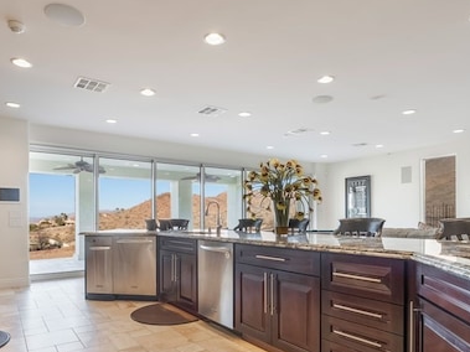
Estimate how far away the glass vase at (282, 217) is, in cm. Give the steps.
Opposite edges: (280, 199), (283, 235)
True span ≈ 33.2 cm
Span in pixels = √((283 - 280)² + (235 - 199)²) = 36 px
Focal length ≈ 340 px
Depth = focal length × true span / span in pixels = 340 × 33.2 / 36 = 313.6 cm
